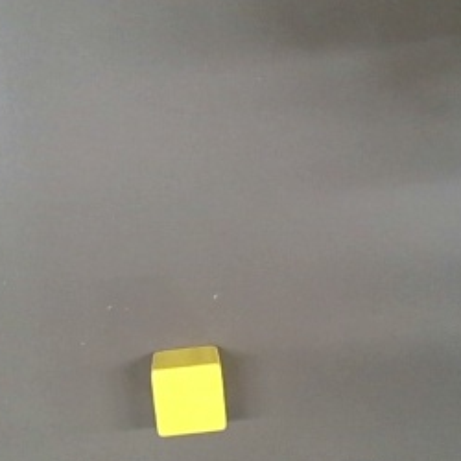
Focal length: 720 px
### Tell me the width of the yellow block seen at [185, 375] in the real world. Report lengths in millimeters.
Just about 48 millimetres.

